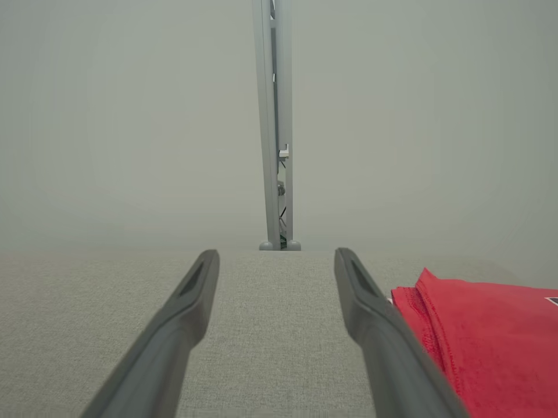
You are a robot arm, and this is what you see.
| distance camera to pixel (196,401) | 8.9 in |
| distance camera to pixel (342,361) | 10.3 in |
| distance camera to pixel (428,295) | 10.2 in |
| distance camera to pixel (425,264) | 17.1 in |
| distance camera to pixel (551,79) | 24.1 in |
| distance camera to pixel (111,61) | 26.0 in |
